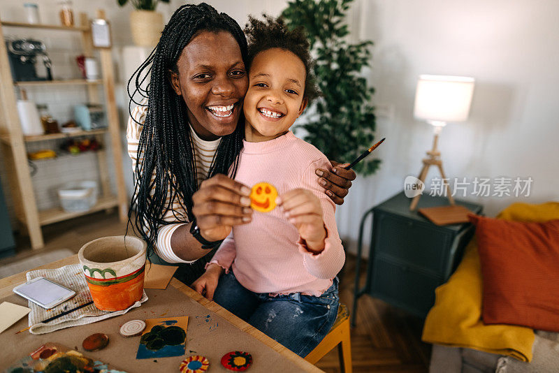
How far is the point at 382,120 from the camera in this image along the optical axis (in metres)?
2.34

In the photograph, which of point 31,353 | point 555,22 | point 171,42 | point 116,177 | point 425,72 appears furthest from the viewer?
point 116,177

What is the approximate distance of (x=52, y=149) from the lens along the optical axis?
308 centimetres

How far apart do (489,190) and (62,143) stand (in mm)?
3287

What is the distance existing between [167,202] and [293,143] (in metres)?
0.41

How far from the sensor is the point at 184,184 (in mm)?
1042

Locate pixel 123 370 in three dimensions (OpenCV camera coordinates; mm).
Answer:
(-273, 322, 630)

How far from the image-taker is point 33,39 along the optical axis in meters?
2.62

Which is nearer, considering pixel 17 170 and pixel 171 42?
pixel 171 42

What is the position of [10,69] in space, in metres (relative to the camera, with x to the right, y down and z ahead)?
(-1.85, -0.81, 2.48)

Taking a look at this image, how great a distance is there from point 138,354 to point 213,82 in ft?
2.07

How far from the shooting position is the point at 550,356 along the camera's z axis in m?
1.27

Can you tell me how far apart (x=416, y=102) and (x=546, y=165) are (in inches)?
29.6

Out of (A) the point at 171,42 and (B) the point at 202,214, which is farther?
(A) the point at 171,42

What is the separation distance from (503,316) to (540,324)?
14 cm

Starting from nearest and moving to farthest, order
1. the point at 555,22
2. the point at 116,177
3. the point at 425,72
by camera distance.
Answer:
1. the point at 555,22
2. the point at 425,72
3. the point at 116,177

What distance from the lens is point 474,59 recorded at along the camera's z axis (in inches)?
76.4

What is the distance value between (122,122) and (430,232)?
112 inches

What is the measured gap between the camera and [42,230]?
306 cm

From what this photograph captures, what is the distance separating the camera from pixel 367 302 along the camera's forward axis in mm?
2238

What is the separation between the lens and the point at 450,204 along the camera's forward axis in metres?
1.97

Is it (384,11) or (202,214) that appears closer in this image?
(202,214)

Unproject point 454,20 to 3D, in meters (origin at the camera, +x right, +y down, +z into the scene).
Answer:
(0.95, -0.90, 1.96)
